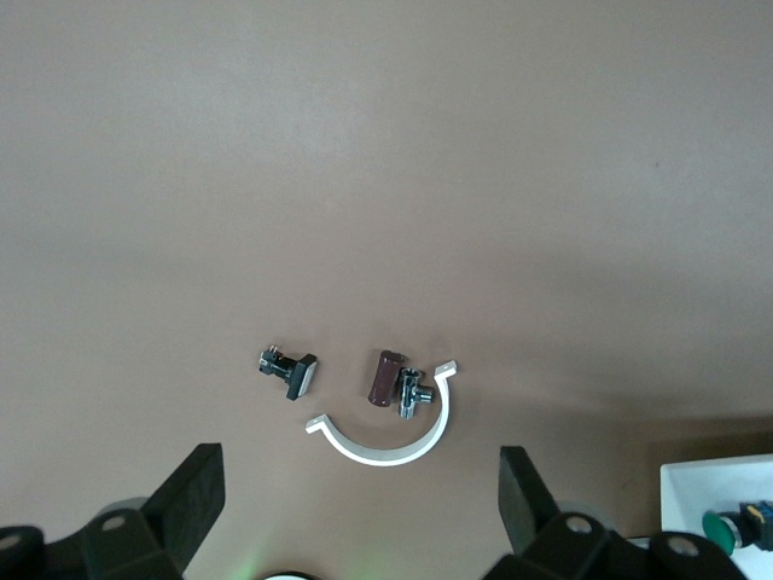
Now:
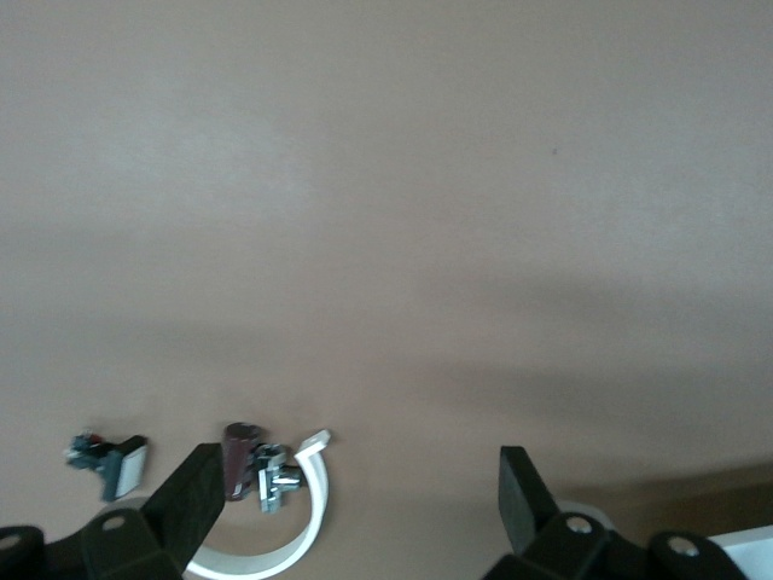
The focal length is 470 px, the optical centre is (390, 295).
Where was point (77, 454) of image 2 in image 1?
[267, 364]
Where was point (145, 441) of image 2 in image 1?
[316, 359]
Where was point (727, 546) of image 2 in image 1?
[751, 463]
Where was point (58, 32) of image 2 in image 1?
[286, 46]
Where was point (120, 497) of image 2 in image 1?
[298, 397]
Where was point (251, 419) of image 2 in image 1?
[398, 349]
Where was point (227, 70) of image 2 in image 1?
[411, 83]
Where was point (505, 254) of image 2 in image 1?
[607, 239]
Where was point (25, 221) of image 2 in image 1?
[244, 188]
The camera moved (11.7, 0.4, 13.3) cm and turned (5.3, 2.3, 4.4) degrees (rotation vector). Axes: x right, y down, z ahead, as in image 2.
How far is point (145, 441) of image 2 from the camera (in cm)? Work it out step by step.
Match in image 1: (316, 359)
Lens distortion: small
With the camera's turn undone = (316, 359) rotated by (-5.3, -2.3, -4.4) degrees = (302, 411)
Shift in x = 302 − 145 = 157 px
Pixels from centre = 302 − 390 = -88 px
Depth = (focal length × move right − pixels from centre × move ahead) / shift = (470 × 11.7 − (-88) × 13.3) / 157 = (5499 − (-1170.4)) / 157 = 6669.4 / 157 = 42.5 cm
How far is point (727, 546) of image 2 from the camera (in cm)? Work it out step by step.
Match in image 1: (751, 463)
Lens distortion: small
With the camera's turn undone = (751, 463) rotated by (-5.3, -2.3, -4.4) degrees = (747, 480)
Shift in y = 480 − 546 = -66 px
Pixels from centre = 480 − 295 = 185 px
Depth = (focal length × move down − pixels from centre × move ahead) / shift = (470 × 0.4 − 185 × 13.3) / (-66) = (188 − 2460.5) / (-66) = -2272.5 / (-66) = 34.4 cm
